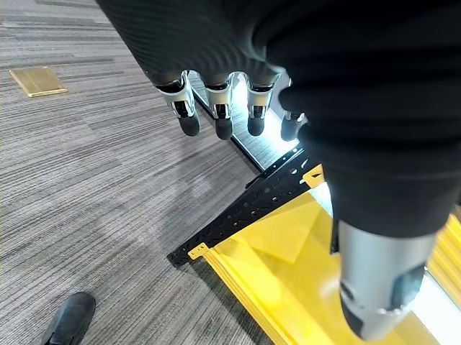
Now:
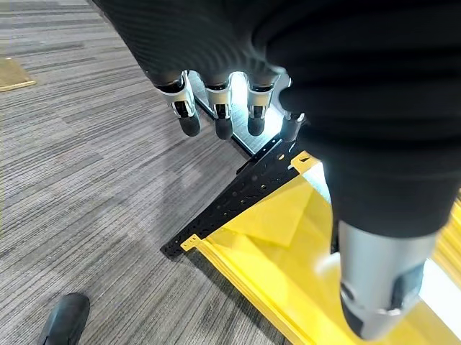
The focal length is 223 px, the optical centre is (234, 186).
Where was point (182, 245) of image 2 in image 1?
[190, 253]
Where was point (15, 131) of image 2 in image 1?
[44, 134]
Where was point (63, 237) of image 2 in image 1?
[77, 237]
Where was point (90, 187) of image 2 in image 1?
[107, 191]
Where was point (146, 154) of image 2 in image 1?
[161, 163]
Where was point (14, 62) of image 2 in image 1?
[50, 70]
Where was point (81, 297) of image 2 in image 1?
[88, 297]
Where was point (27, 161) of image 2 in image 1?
[52, 162]
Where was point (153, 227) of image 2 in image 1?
[162, 234]
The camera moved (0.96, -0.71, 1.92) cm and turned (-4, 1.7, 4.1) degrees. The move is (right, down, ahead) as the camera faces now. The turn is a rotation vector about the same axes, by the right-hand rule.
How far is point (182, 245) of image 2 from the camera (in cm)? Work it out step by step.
In image 1: (190, 253)
Lens distortion: small
Corrected for the turn = (190, 253) rotated by (4, -1.7, -4.1) degrees = (188, 240)
Shift in x = 188 - 182 = 6 px, too small to triangulate
Depth by eye ~ 53.1 cm
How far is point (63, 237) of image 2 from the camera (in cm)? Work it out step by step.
In image 1: (77, 237)
Lens distortion: small
Corrected for the turn = (77, 237) rotated by (4, -1.7, -4.1) degrees = (73, 233)
Shift in x = 73 - 63 = 10 px
Pixels from centre = 73 - 234 = -161 px
Depth = (focal length * move right - pixels from centre * move ahead) / shift = (223 * 0.96 - (-161) * 1.92) / 10 = (214.08 - (-309.12)) / 10 = 523.2 / 10 = 52.3 cm
